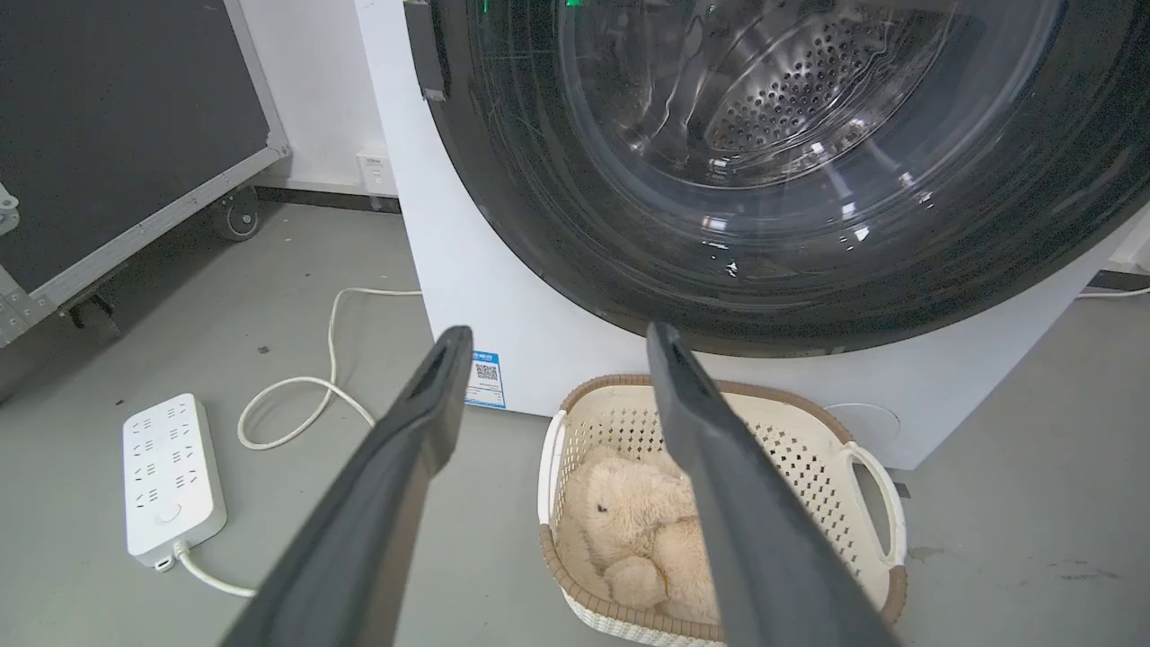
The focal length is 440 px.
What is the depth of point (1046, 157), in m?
0.262
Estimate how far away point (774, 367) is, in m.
0.457
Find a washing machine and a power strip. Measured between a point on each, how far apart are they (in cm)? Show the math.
Washing machine: at (816, 178), depth ≈ 36.4 cm
Power strip: at (173, 500), depth ≈ 51.0 cm
Difference in the image plane ≈ 76.4 cm
Depth difference = 51.0 - 36.4 = 14.6 cm
Distance = √(difference in the image plane² + depth difference²) = √(76.4² + 14.6²) = 77.8 cm
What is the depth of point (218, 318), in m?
0.811
